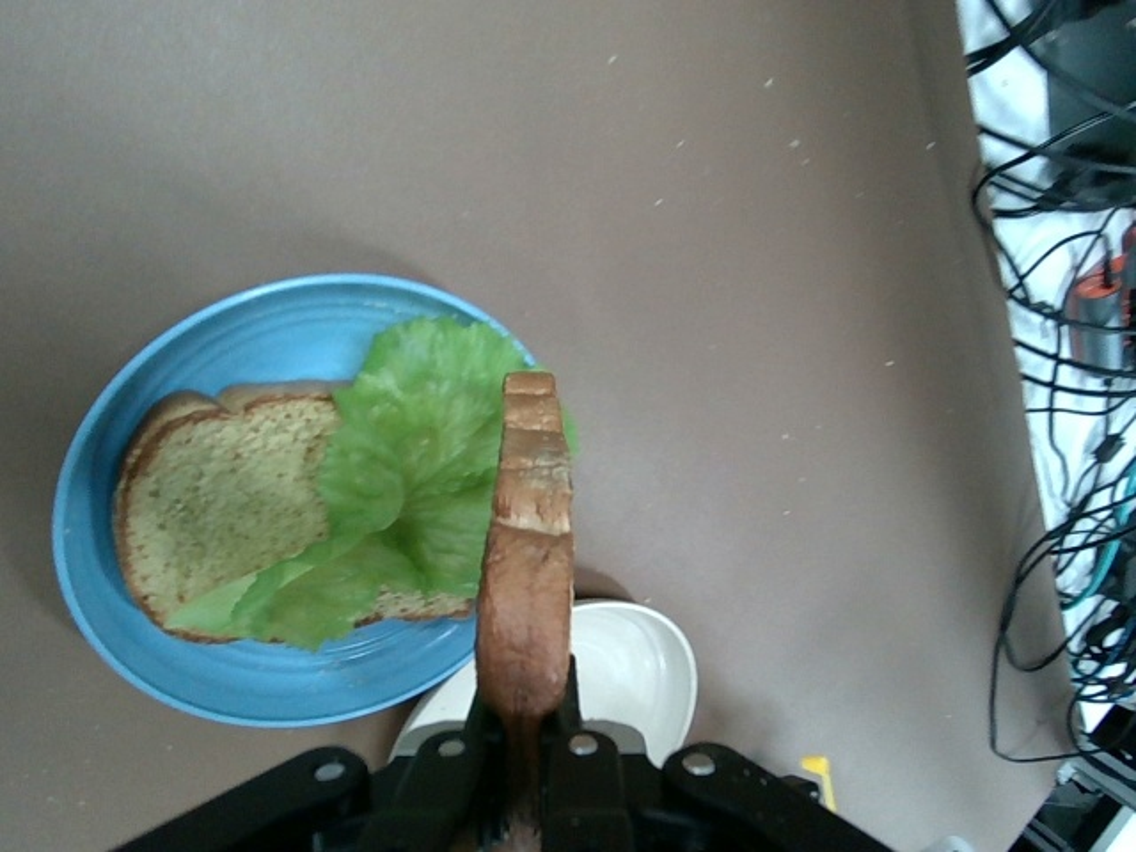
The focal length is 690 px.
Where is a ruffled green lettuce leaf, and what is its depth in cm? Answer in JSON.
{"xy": [418, 465], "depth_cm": 26.1}
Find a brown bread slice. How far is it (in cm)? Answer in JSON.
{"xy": [222, 501], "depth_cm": 24.8}
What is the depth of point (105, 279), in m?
0.235
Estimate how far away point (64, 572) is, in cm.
23.0
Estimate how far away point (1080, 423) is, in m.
0.592
